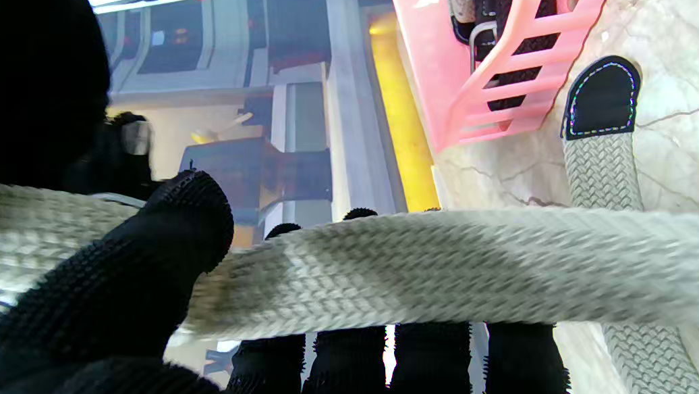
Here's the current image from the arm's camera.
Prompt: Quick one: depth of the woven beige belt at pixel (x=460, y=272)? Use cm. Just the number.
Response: 10

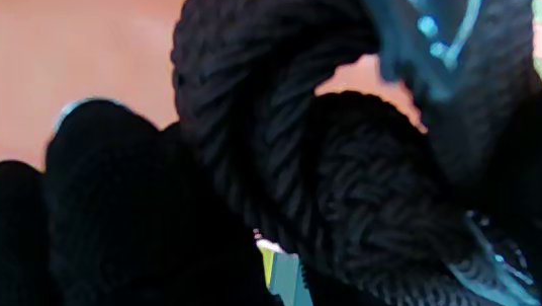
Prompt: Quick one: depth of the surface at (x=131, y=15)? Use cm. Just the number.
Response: 15

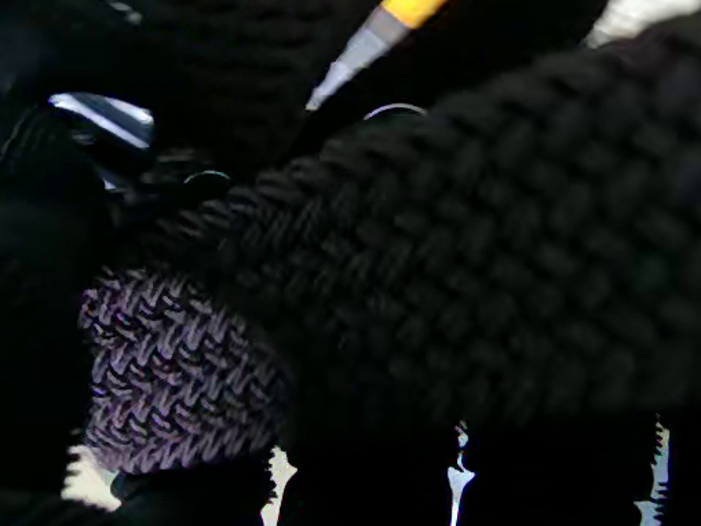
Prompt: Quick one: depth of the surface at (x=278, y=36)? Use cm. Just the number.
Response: 10

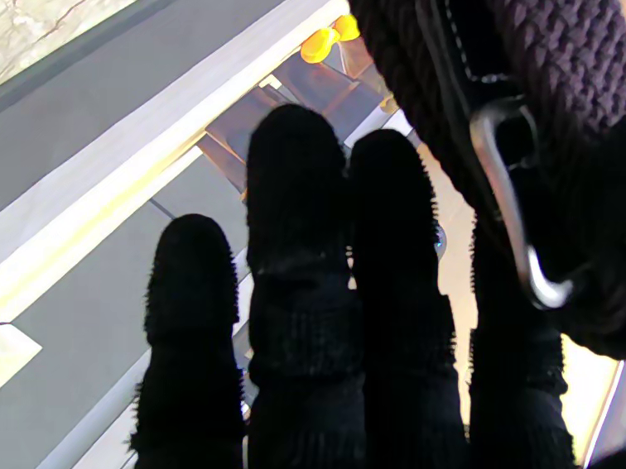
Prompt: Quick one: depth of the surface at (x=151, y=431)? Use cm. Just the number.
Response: 11

